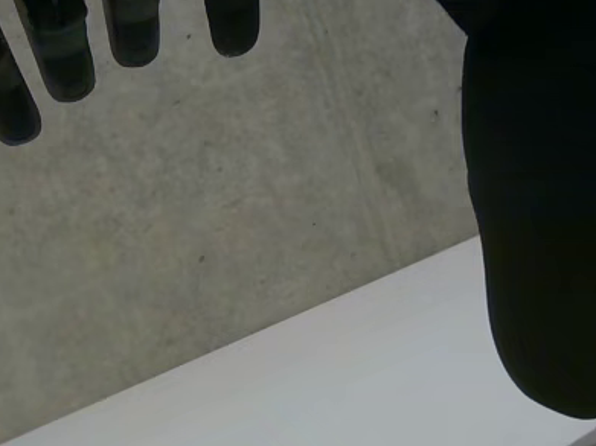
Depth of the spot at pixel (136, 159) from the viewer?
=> 61.5 centimeters.
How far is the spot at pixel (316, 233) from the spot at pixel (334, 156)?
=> 8.8 centimeters.
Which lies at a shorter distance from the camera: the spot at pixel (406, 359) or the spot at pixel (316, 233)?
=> The spot at pixel (406, 359).
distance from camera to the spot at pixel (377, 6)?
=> 67.8 centimeters.
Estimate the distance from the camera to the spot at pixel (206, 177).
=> 63.6 centimeters.
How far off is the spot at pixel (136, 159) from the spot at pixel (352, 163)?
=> 23.6 centimeters.
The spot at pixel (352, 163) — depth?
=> 68.1 centimeters.
